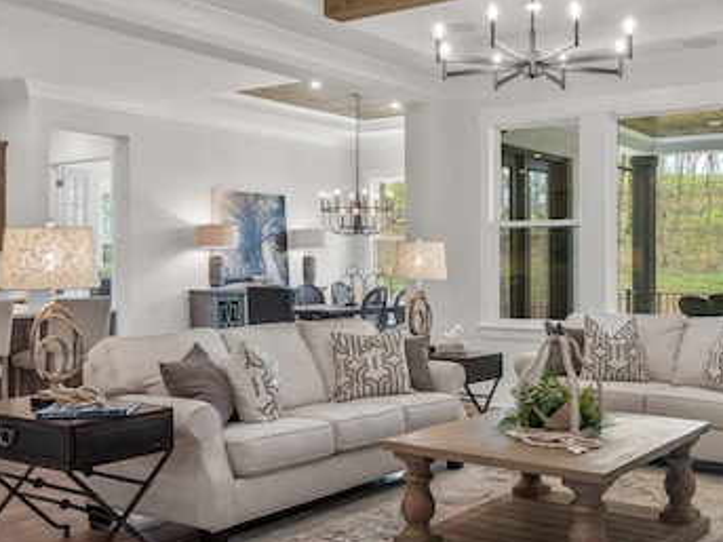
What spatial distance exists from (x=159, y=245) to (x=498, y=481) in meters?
5.58

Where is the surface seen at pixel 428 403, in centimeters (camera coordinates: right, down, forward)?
(38, 74, 483)

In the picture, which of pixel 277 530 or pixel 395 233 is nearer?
pixel 277 530

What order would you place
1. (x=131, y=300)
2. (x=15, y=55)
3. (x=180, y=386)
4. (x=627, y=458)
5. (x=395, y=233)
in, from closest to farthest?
(x=627, y=458), (x=180, y=386), (x=15, y=55), (x=131, y=300), (x=395, y=233)

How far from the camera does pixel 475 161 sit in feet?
24.4

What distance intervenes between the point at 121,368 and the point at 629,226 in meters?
5.07

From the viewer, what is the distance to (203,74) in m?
7.96

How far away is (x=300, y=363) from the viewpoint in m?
4.78

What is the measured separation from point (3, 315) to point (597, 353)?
3.83m

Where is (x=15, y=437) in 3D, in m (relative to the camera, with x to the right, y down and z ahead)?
(-1.31, 0.64, 3.51)

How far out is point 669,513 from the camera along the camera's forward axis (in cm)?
372

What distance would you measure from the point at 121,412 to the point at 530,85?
4.75 m

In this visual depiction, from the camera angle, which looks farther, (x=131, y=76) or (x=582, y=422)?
(x=131, y=76)

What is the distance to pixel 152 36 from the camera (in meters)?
5.43

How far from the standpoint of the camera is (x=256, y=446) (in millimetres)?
3826

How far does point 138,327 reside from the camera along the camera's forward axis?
360 inches

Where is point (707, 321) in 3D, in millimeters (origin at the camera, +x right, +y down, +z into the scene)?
(2210, 325, 5329)

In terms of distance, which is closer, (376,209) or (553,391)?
(553,391)

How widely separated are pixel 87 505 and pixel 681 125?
6.88 m

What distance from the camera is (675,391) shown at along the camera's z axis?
4985 millimetres

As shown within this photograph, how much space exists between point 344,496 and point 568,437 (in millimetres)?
1503

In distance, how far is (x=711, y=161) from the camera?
923 cm

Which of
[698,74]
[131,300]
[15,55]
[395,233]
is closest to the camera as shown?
[698,74]
